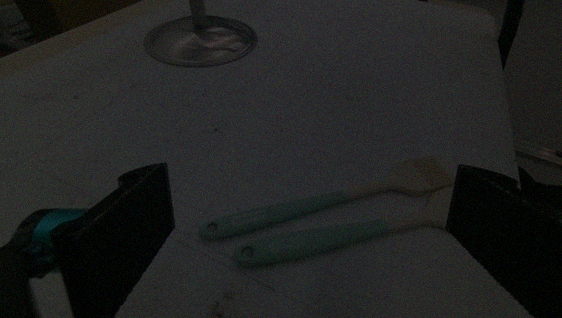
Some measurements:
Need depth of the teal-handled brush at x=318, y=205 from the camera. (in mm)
213

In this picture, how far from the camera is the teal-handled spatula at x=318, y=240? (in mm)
193

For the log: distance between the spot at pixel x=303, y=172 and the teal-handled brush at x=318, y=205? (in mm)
34

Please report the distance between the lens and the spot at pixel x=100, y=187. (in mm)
216

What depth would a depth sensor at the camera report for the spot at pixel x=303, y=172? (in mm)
237

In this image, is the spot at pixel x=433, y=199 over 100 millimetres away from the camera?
yes

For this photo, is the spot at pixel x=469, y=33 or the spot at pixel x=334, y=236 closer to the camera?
spot at pixel x=334, y=236

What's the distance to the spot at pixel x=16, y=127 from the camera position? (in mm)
254

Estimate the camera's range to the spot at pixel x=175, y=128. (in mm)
265

